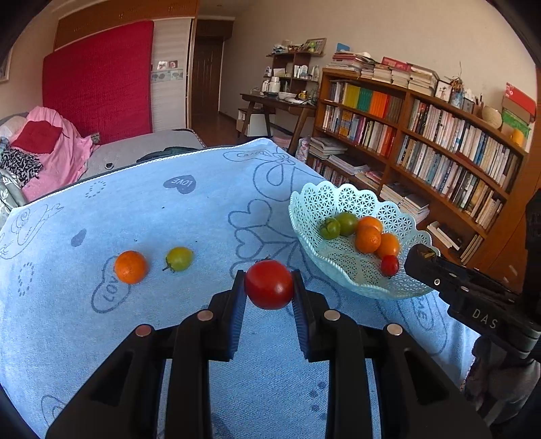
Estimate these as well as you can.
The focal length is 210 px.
the red tomato @ <269, 284> width, estimated - 2.6 centimetres
viewer distance to the red tomato @ <269, 284> - 10.5 centimetres
camera depth of the blue cloth @ <179, 183> - 36.7 centimetres
